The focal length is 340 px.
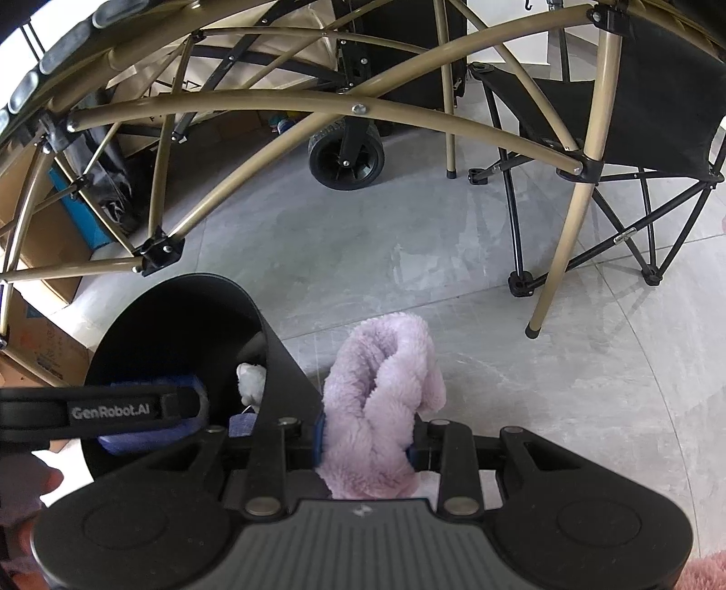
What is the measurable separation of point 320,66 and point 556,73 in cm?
114.3

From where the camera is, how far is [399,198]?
69.9 centimetres

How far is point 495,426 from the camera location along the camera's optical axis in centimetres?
43.5

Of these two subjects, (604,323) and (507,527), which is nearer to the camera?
(507,527)

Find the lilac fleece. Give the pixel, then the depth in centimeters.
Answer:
(381, 390), 11.5 centimeters

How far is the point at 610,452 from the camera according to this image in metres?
0.374

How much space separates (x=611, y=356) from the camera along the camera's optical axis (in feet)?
1.457

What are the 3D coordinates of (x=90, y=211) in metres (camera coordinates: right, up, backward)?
(-0.851, 0.359, -0.745)

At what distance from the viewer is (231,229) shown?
752 mm

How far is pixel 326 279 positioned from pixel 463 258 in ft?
0.835

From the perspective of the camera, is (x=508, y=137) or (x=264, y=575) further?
(x=508, y=137)

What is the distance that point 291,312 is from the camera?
59.4cm

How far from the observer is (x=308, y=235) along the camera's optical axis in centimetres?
68.5

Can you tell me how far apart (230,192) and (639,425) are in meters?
0.607

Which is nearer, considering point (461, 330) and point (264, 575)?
point (264, 575)

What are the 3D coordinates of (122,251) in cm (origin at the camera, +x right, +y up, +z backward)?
(-74.8, 23.4, -82.6)

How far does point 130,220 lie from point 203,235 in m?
0.213

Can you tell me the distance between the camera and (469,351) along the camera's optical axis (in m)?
0.499
